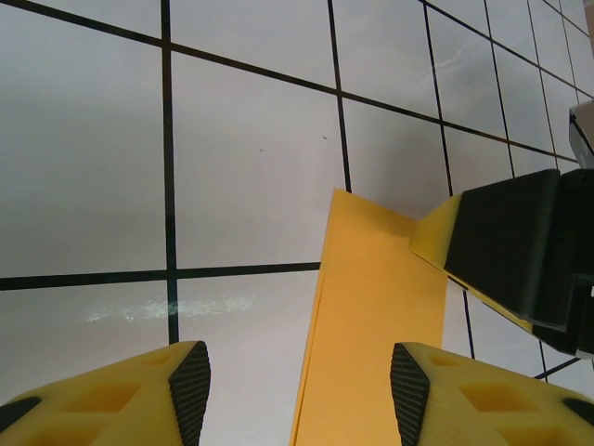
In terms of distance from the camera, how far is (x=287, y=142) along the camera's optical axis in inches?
7.43

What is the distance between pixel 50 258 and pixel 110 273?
0.02m

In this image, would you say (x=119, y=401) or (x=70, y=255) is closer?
(x=119, y=401)

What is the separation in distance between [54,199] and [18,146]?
0.82 inches

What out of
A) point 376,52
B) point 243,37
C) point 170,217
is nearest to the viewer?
point 170,217

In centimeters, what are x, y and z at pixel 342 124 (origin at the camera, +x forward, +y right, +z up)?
(21.3, 2.7, 5.9)

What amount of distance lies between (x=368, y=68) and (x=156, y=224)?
169mm

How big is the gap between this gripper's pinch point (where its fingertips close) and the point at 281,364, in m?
0.08

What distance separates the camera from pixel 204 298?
0.498ft

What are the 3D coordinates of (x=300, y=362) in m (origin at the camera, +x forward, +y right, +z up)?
(0.172, 0.002, -0.065)

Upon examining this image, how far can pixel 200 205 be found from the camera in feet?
0.52

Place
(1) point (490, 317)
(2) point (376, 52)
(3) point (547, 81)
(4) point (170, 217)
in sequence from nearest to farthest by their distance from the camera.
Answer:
(4) point (170, 217) < (2) point (376, 52) < (1) point (490, 317) < (3) point (547, 81)

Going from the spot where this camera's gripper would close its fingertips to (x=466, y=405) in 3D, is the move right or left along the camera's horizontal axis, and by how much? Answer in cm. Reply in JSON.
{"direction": "right", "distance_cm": 2.8}

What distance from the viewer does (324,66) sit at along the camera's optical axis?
213mm

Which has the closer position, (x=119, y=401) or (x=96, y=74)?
(x=119, y=401)

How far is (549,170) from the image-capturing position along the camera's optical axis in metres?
0.15

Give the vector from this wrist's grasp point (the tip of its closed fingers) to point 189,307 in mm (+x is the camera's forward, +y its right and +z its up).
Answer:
(54, -44, 1)

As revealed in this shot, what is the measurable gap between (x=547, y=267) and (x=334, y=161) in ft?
0.37

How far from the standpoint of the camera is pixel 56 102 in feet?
0.44

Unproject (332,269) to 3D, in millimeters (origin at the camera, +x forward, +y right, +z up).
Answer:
(192, 20, -23)

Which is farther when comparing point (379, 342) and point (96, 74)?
point (379, 342)

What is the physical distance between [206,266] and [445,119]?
21.6cm

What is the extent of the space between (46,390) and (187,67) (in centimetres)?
14.1

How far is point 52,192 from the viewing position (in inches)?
5.03

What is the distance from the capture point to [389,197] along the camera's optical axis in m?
0.23

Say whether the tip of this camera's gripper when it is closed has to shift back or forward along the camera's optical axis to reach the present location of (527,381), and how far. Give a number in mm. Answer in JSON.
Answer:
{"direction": "back", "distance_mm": 25}

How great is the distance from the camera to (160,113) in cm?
15.4
